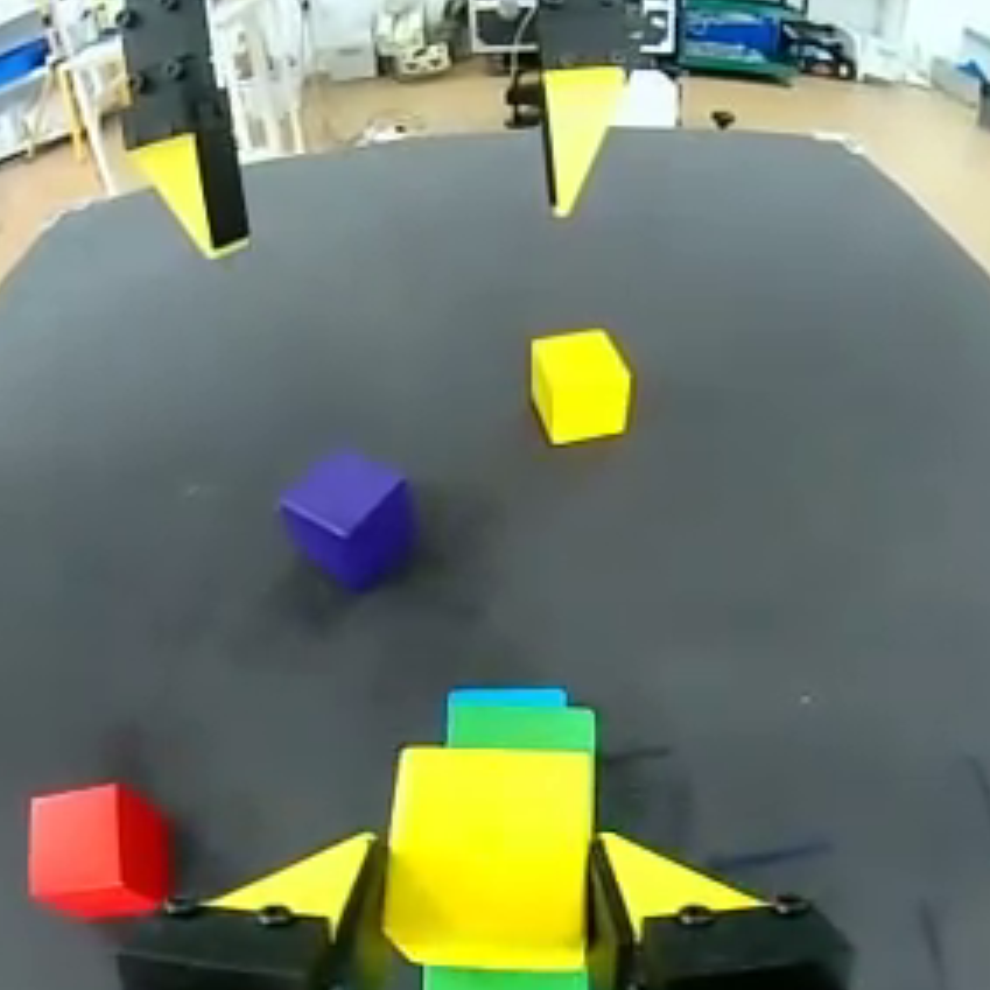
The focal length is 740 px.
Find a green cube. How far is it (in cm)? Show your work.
Pixel: (477, 725)
Opposite edges: (449, 729), (592, 729)
Apparent size = 592 - 449 = 143 px
True size ~ 3.0 cm
Distance = focal length * true size / apparent size = 740 * 3.0 / 143 = 15.5 cm
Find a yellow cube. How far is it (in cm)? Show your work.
Pixel: (578, 376)
Opposite edges: (573, 333), (590, 440)
Apparent size = sqrt((590 - 573)**2 + (440 - 333)**2) = 108 px
True size ~ 4.2 cm
Distance = focal length * true size / apparent size = 740 * 4.2 / 108 = 28.8 cm
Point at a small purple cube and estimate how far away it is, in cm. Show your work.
Pixel: (344, 512)
Opposite edges: (311, 473), (400, 562)
Apparent size = sqrt((400 - 311)**2 + (562 - 473)**2) = 126 px
True size ~ 4.2 cm
Distance = focal length * true size / apparent size = 740 * 4.2 / 126 = 24.7 cm
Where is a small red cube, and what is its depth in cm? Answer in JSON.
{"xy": [96, 837], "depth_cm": 16.4}
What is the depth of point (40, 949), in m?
0.169
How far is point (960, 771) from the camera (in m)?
0.196
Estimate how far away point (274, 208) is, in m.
0.438
